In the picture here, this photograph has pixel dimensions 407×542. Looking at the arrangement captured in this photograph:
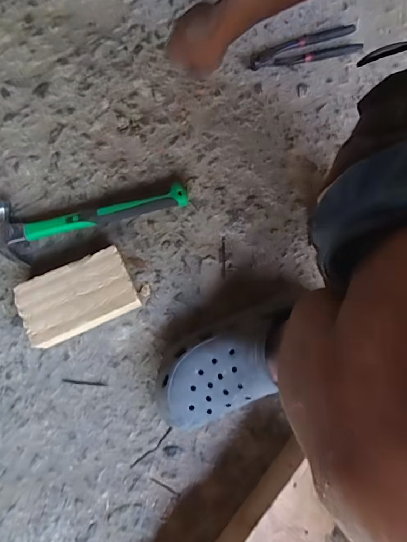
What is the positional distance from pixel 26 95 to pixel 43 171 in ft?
0.547

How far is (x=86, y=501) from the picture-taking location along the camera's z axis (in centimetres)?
52.9

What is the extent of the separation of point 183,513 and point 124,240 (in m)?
0.437

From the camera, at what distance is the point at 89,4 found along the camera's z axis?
726mm

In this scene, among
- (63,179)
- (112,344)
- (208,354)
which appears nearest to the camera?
(208,354)

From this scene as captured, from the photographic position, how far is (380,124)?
1.086 ft

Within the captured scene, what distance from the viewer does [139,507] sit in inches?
20.73

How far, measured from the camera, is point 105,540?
1.699 ft

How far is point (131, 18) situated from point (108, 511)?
88.4 centimetres

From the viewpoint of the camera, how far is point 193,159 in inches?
25.19

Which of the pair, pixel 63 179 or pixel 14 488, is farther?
pixel 63 179

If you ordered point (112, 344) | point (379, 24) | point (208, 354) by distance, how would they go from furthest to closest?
point (379, 24), point (112, 344), point (208, 354)

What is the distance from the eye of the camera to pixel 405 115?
32.6 cm

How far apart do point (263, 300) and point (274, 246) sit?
96mm

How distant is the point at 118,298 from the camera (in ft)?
1.774

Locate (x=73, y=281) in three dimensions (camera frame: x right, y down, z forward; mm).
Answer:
(-201, 16, 545)

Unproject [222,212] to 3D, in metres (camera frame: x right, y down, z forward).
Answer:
(0.034, -0.103, 0.620)

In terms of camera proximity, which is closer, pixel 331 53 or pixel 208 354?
pixel 208 354

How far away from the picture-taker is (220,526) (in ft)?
1.691

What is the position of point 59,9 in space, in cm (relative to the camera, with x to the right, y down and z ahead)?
(-29.3, -53.1, 71.7)

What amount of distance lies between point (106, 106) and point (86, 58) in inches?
4.57

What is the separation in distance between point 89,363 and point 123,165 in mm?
350

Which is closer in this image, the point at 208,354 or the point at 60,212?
the point at 208,354
